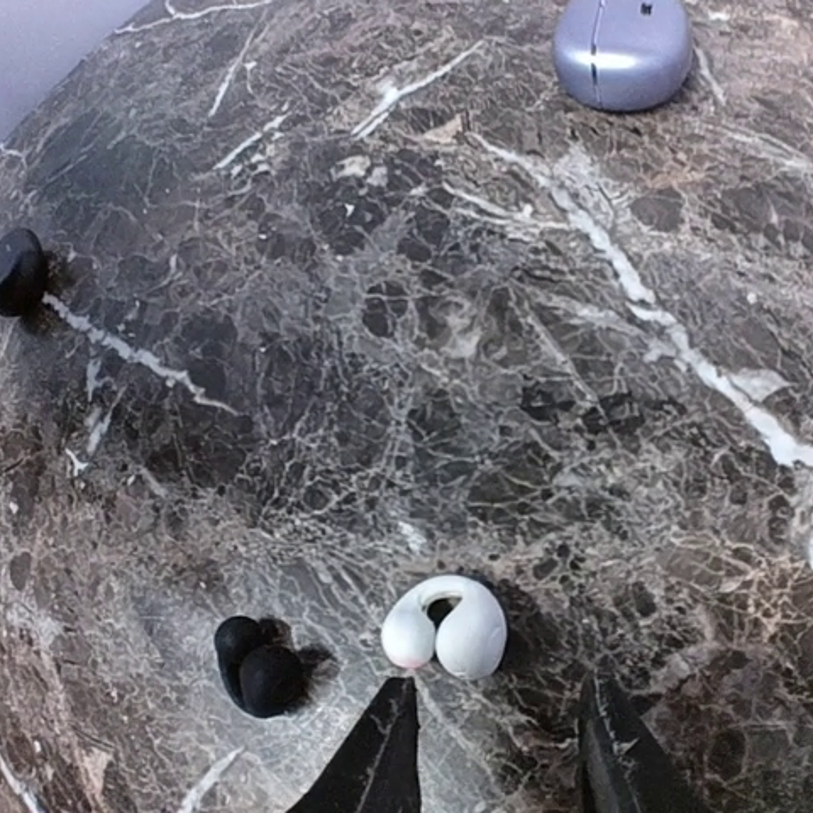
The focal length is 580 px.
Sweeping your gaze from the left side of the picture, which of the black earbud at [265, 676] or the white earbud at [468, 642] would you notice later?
the white earbud
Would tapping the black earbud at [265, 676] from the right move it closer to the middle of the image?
no
